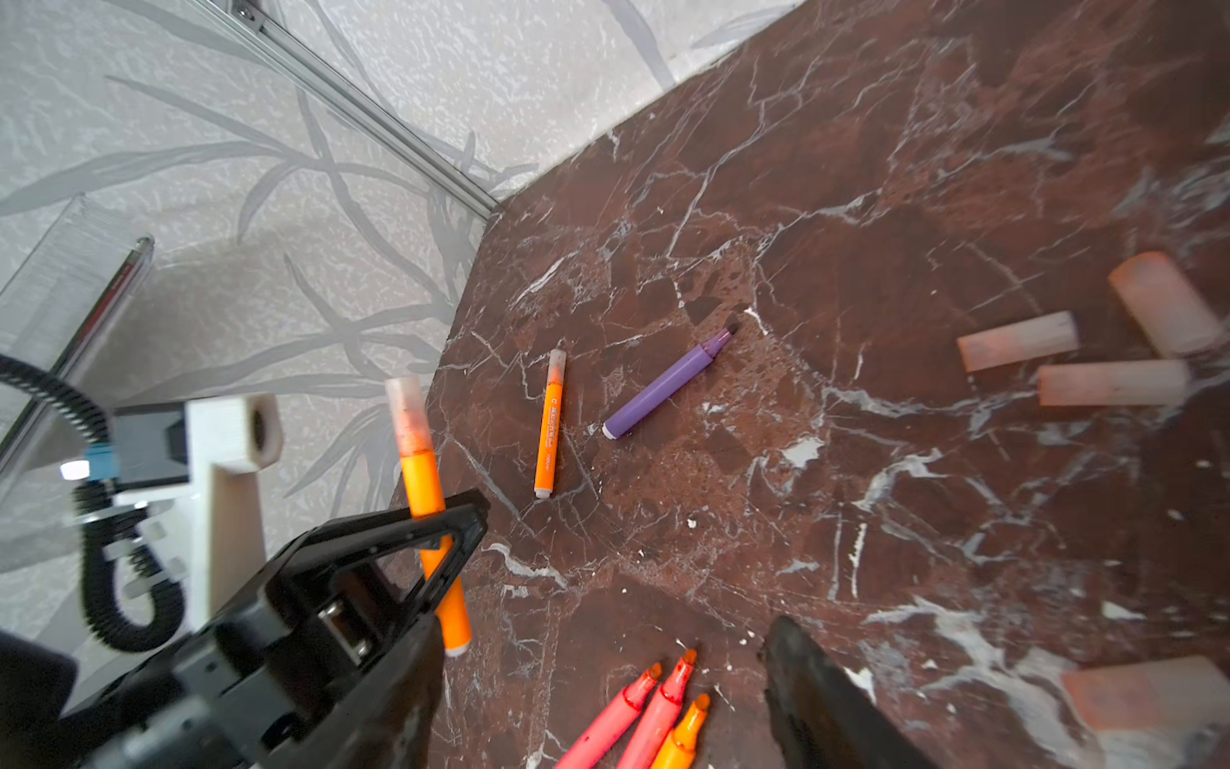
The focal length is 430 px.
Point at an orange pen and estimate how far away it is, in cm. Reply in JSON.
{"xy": [548, 439], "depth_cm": 38.3}
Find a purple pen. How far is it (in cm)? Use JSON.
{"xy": [698, 359], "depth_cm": 29.8}
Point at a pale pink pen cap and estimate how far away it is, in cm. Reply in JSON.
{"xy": [1040, 338], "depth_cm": 17.6}
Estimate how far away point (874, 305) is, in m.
0.239
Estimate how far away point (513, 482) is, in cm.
41.8
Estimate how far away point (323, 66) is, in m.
0.594
